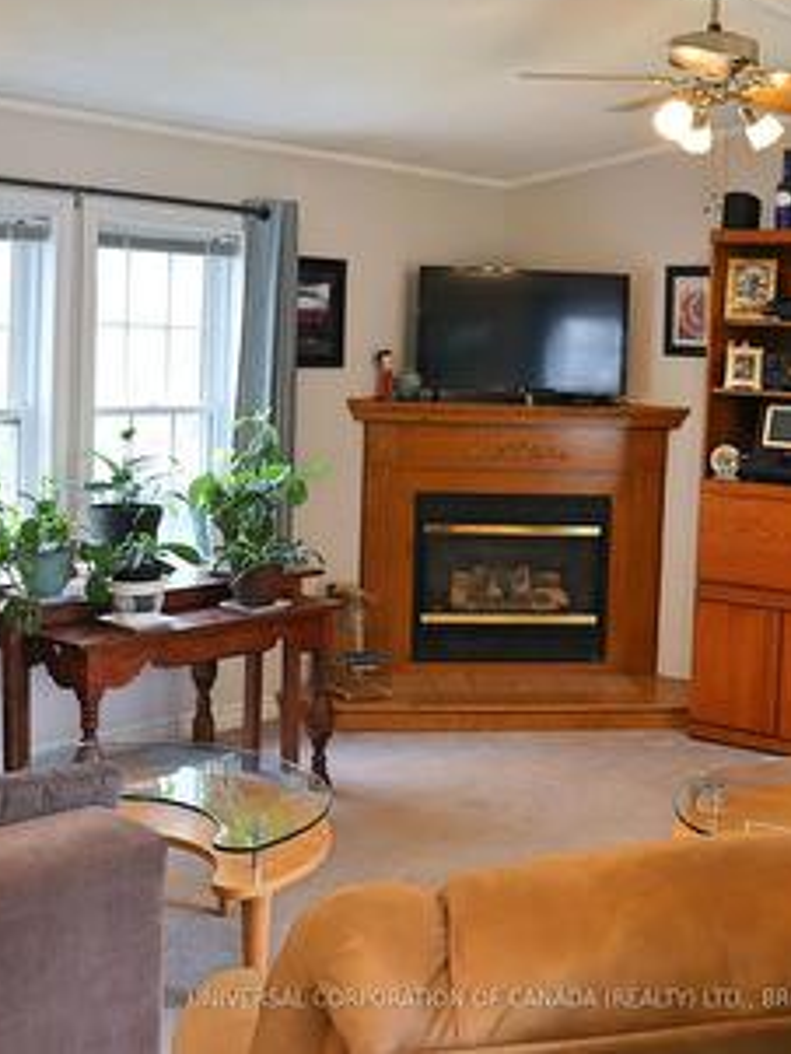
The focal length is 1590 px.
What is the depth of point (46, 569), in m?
4.75
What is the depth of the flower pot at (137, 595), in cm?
485.2
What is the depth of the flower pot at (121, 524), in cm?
514.1
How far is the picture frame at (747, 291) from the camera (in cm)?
616.4
